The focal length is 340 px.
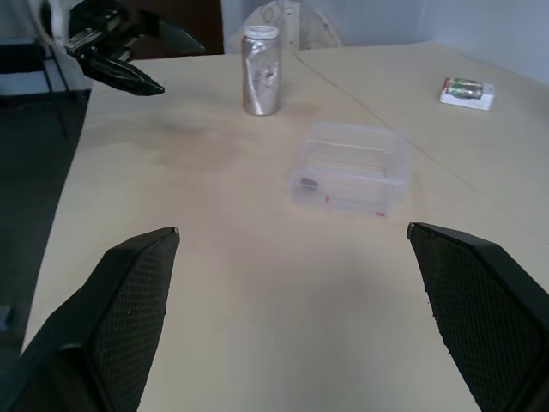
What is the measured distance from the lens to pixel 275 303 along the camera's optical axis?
234 millimetres

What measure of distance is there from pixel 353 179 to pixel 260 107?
227mm

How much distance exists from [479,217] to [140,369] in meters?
0.330

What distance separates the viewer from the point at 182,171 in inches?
14.35

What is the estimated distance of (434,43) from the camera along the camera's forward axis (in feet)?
2.800

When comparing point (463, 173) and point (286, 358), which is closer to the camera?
point (286, 358)

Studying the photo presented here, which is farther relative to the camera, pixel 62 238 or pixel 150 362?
pixel 62 238

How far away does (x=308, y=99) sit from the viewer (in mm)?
537

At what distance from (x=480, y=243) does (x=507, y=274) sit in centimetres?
1.1

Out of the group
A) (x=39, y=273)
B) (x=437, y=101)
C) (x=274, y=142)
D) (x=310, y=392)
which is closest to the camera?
(x=310, y=392)

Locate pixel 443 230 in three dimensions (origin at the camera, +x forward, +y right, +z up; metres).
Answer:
(0.089, 0.045, -0.007)

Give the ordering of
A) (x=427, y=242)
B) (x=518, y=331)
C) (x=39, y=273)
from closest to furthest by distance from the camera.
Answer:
1. (x=518, y=331)
2. (x=427, y=242)
3. (x=39, y=273)

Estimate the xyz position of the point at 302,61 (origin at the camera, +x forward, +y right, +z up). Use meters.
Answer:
(0.703, 0.066, 0.296)

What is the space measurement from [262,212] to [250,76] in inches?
9.01

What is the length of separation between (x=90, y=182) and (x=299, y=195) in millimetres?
211

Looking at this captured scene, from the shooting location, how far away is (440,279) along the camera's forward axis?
0.085 m

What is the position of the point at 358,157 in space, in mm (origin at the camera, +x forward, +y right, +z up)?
(387, 100, 54)

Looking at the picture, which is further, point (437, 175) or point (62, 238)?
point (437, 175)

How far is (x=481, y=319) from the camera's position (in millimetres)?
69

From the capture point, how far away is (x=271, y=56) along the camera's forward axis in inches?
17.43

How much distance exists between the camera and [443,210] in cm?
32.2

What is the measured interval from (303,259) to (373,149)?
17.7cm

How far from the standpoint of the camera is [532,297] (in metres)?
0.061
